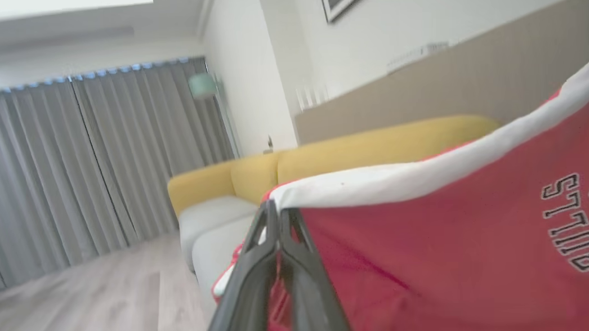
Work out how far pixel <5, 249> is from the camera's viewpoint.
[A] 17 ft
[B] 9 ft

B

In this photo, does pixel <259, 126> lie less than 3.8 ft from the point the shot was taken from?
[A] No
[B] Yes

A

Can you tell how far pixel <518, 6> is from the camera?
[A] 2 ft
[B] 3 ft

B

